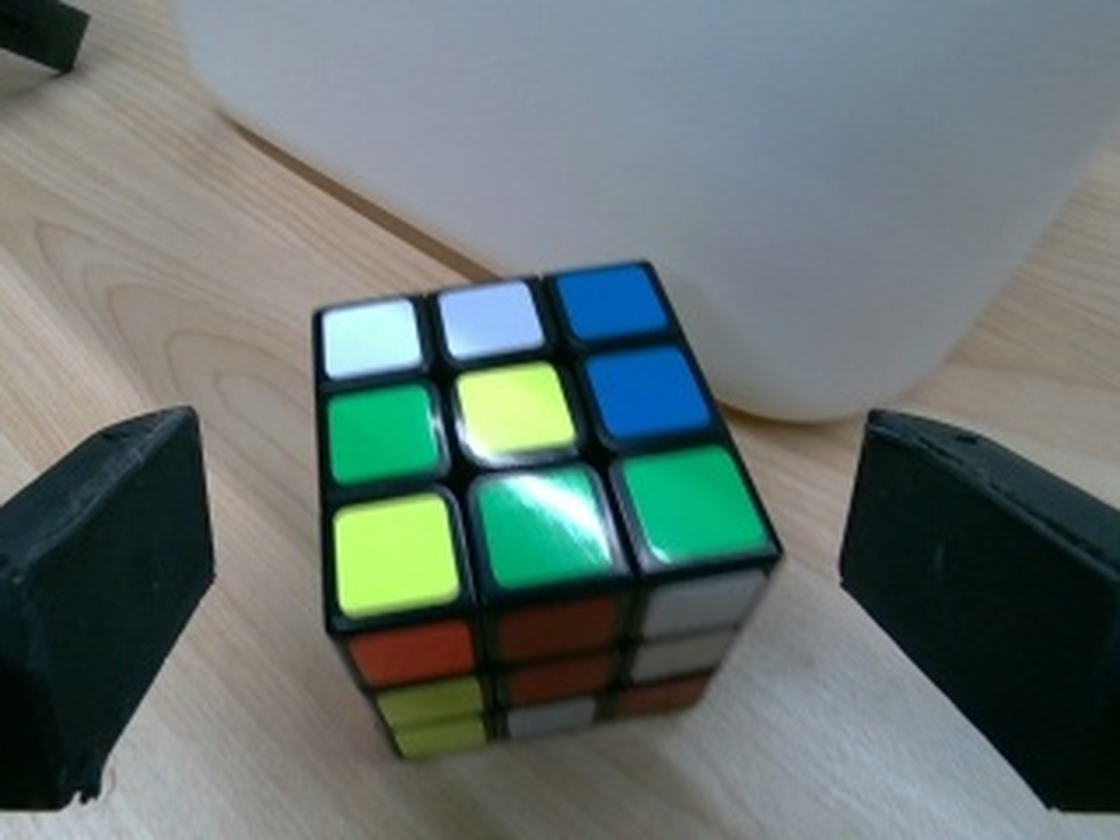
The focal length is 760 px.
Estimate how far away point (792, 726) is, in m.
0.13
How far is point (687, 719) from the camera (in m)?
0.13
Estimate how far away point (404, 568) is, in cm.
9.3
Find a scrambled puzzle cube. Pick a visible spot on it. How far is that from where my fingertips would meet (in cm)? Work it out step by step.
Where the fingertips would meet: at (524, 464), depth ≈ 11.2 cm
Scrambled puzzle cube: at (551, 544), depth ≈ 9.4 cm
Forward = object depth − fingertip depth = 9.4 − 11.2 = -1.8 cm
Right of the fingertips ≈ 0.2 cm
Down from the fingertips ≈ 0.9 cm
Total distance = √(forward² + right² + down²) = √((-1.8)² + 0.2² + 0.9²) = 2.0 cm
